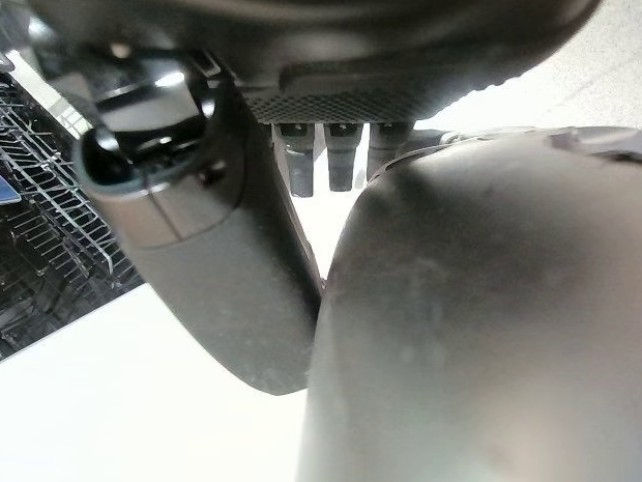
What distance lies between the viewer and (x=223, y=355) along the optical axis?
0.245 feet

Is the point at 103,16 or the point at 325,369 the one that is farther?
the point at 325,369

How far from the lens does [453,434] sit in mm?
45

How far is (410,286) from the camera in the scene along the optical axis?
6.5 cm

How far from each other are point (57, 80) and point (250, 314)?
0.051m

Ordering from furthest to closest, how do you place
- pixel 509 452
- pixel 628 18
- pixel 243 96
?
pixel 628 18 → pixel 243 96 → pixel 509 452

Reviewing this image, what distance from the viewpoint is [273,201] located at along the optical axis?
6.2 centimetres

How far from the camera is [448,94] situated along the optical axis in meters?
0.066

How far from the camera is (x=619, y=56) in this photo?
1.919ft

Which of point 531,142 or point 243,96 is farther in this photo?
point 531,142

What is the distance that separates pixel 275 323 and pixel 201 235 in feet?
0.092

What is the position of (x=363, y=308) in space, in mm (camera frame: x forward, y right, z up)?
(67, 9, -14)

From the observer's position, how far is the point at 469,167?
0.282 feet

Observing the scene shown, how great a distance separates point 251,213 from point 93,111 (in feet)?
0.092

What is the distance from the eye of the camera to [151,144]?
5.1 centimetres

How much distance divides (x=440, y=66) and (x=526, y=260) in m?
0.039

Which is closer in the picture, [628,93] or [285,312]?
[285,312]

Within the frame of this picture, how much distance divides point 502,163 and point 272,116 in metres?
0.059

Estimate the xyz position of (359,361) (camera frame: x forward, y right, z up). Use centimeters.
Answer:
(5.9, 0.7, -2.3)

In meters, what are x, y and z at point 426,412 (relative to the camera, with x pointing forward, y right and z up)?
(0.049, 0.016, -0.027)

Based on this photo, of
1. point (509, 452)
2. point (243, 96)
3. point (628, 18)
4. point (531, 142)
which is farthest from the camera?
point (628, 18)

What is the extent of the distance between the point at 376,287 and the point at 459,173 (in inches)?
1.62

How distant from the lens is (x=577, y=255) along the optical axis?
0.057 m
